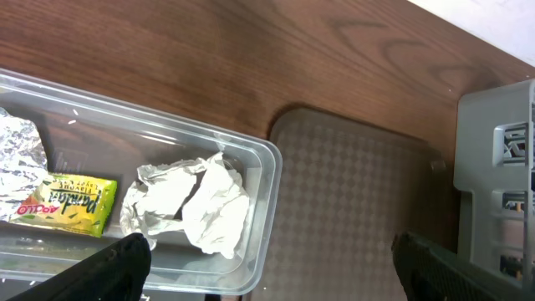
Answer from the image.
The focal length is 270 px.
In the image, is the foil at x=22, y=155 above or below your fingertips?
above
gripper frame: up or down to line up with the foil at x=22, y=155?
down
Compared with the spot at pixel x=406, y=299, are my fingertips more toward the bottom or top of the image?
top
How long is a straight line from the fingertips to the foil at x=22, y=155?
10.8 in
